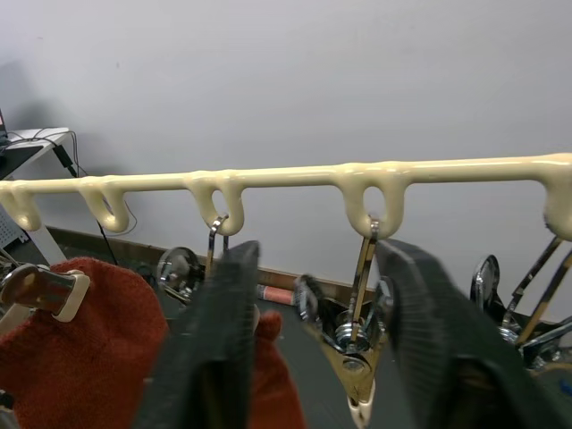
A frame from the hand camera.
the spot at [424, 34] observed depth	65.5cm
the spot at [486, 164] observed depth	9.7cm
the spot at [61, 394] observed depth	12.5cm
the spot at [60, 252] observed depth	98.2cm
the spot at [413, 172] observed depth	10.3cm
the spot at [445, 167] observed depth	10.0cm
